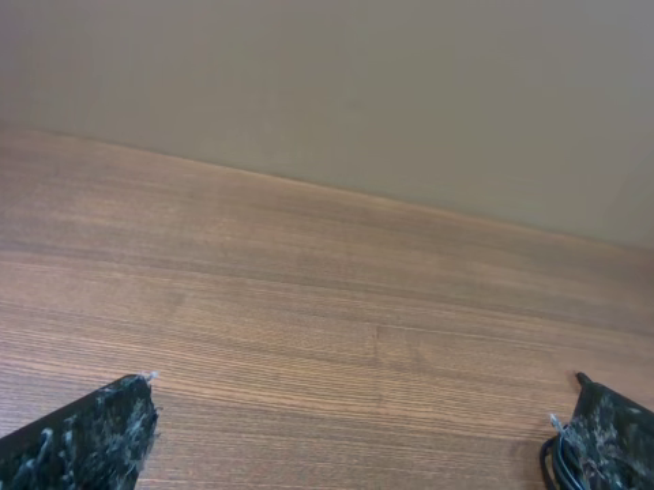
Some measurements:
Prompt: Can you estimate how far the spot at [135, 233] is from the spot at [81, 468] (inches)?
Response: 15.4 inches

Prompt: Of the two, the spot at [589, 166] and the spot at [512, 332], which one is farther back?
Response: The spot at [589, 166]

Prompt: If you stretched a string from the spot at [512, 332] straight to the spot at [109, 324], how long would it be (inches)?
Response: 13.7 inches

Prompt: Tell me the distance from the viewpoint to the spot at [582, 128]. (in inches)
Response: 22.4 inches

